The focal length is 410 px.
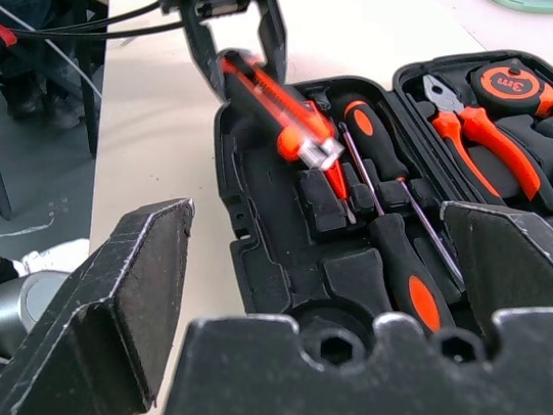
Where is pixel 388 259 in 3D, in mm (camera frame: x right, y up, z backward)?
(66, -30, -233)

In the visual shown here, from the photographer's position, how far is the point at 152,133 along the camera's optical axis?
1.157 ft

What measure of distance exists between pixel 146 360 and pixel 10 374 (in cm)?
2.0

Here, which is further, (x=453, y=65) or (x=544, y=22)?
(x=544, y=22)

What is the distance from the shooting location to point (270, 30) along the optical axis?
0.27m

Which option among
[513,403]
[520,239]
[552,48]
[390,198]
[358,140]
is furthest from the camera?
[552,48]

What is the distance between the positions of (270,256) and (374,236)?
64mm

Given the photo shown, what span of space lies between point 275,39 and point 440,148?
5.34 inches

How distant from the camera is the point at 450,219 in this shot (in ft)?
0.32

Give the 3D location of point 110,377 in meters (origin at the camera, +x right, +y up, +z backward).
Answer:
(-0.025, -0.026, -0.063)

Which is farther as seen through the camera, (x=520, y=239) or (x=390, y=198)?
(x=390, y=198)

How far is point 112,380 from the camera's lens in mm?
63

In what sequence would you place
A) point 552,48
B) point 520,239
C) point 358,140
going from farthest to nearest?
point 552,48 → point 358,140 → point 520,239

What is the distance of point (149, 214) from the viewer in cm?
7.8

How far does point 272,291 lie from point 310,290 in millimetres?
22

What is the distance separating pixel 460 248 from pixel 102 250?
0.249 feet

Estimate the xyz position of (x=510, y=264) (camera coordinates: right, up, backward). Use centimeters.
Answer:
(4.3, -1.0, -7.2)

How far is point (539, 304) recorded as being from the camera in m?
0.07

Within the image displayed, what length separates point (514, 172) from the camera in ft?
0.89

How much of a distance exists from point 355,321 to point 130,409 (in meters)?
0.17

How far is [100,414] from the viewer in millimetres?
62

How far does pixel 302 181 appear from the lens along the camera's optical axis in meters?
0.27

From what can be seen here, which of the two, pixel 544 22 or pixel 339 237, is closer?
pixel 339 237
